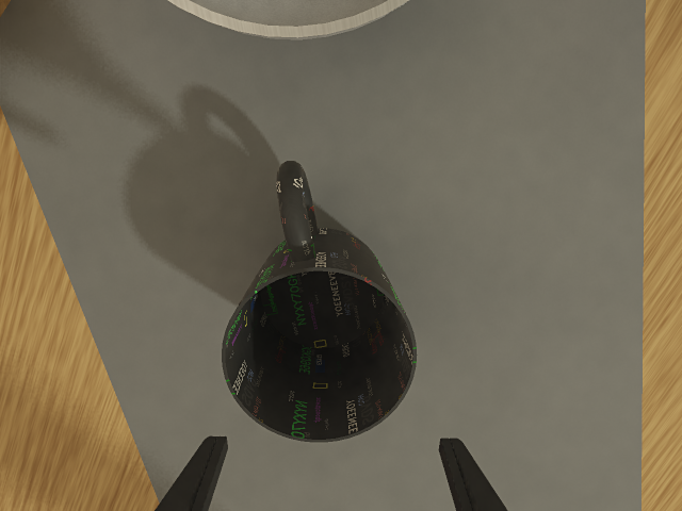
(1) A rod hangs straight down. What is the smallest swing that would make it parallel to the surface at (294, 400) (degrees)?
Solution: 0 degrees
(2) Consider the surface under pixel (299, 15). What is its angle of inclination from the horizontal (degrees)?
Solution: 54 degrees
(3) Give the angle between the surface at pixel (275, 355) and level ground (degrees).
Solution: 89 degrees
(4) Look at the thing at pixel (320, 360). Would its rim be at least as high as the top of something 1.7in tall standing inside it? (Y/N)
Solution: Y
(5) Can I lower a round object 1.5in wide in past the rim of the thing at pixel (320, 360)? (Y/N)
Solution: Y
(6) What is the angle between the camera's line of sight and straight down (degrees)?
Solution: 15 degrees
